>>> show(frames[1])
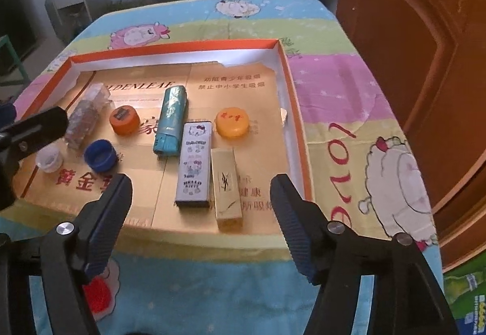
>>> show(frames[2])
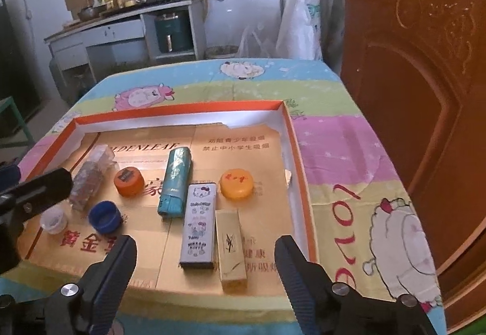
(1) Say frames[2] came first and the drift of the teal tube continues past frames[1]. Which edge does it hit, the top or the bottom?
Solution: the top
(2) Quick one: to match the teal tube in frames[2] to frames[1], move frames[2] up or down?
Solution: up
